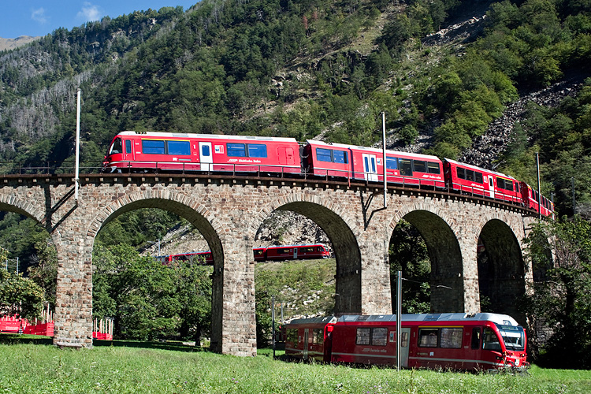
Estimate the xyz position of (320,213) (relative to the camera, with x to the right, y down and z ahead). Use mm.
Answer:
(1529, 995, 38906)

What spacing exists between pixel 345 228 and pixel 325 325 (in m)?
6.61

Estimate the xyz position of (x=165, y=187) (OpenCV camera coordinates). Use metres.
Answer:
(-7.04, -0.49, 34.28)

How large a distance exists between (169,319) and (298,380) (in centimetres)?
2507

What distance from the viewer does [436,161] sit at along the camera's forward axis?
4431cm

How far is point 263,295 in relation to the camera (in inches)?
2117

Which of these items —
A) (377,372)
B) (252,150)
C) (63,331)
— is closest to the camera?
(377,372)

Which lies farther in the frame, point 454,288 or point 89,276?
point 454,288

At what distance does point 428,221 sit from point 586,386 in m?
18.6

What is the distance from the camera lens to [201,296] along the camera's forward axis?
161 feet

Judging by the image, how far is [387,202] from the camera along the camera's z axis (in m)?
39.3

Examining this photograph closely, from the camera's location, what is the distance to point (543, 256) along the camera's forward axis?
42.6 meters

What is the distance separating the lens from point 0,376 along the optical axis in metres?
18.0

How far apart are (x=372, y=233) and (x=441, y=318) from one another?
9.22 m

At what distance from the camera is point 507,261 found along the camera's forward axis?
161 ft

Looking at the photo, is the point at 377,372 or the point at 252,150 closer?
the point at 377,372

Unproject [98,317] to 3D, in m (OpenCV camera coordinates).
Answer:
(-13.68, 8.33, 43.78)

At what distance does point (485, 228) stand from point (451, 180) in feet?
21.8

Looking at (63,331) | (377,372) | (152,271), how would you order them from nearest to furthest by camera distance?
(377,372)
(63,331)
(152,271)

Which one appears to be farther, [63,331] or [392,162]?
[392,162]

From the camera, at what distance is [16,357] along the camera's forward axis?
24.6 m

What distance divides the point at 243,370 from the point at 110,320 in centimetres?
2548

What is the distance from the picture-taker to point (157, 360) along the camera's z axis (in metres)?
27.5
